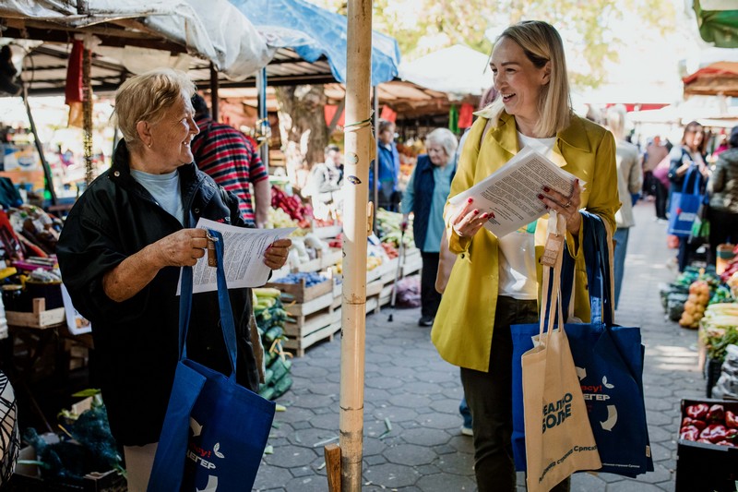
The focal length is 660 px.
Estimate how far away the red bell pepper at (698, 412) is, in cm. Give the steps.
Opposite edges: (685, 408), (709, 408)
Real size ≈ 12.4 cm
Size in the image = 709 − 685 = 24 px
Depth = focal length × real size ÷ size in the image = 660 × 12.4 ÷ 24 = 341.0 cm
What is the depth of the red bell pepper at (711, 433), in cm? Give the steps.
Opposite edges: (700, 433), (726, 433)
Real size ≈ 13.0 cm
Size in the image = 726 − 700 = 26 px
Depth = focal length × real size ÷ size in the image = 660 × 13.0 ÷ 26 = 330.0 cm
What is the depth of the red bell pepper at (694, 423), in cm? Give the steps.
Opposite edges: (681, 422), (706, 426)
Real size ≈ 12.9 cm
Size in the image = √((706 − 681)² + (426 − 422)²) = 25 px
Depth = focal length × real size ÷ size in the image = 660 × 12.9 ÷ 25 = 340.6 cm
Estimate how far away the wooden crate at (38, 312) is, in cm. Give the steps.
Opposite edges: (5, 313), (65, 313)
Real size ≈ 35.8 cm
Size in the image = 65 − 5 = 60 px
Depth = focal length × real size ÷ size in the image = 660 × 35.8 ÷ 60 = 393.8 cm
